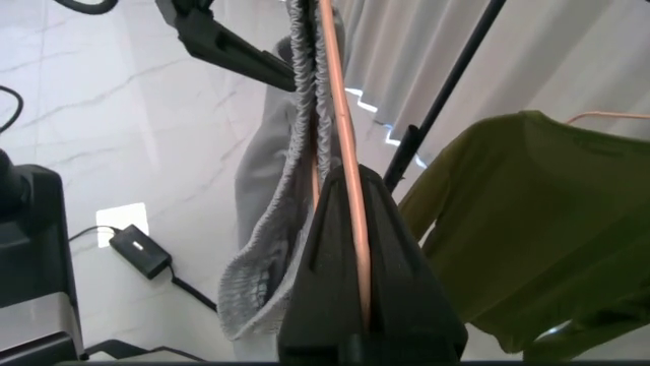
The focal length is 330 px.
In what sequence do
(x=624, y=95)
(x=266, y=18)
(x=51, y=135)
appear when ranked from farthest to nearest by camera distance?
1. (x=266, y=18)
2. (x=51, y=135)
3. (x=624, y=95)

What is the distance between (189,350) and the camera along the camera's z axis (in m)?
1.01

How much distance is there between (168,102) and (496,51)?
152.7cm

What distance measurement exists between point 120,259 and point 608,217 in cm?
132.2

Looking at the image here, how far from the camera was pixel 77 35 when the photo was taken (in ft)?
5.99

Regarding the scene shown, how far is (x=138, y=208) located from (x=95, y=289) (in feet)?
1.07

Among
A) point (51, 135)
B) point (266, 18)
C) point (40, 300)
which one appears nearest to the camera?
point (40, 300)

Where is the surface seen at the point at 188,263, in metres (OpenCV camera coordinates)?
(-0.492, 0.301, 1.184)

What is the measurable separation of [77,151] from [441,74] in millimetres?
1640

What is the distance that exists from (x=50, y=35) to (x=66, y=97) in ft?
1.82

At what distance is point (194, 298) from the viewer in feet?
3.65

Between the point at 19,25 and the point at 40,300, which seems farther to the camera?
the point at 19,25

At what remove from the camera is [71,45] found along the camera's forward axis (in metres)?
1.76

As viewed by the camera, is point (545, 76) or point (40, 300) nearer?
point (40, 300)

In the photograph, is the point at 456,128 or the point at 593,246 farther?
the point at 456,128

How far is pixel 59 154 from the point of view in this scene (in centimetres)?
133.1

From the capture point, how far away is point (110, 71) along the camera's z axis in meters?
1.70

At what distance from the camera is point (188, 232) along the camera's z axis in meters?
1.26

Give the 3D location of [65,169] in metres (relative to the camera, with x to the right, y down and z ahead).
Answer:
(-1.036, -0.046, 1.293)

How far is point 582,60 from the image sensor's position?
3.318ft

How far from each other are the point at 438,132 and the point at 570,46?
662mm

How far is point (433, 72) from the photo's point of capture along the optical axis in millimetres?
1544

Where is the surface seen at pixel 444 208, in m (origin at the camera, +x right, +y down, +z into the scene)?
(0.206, 0.047, 0.558)
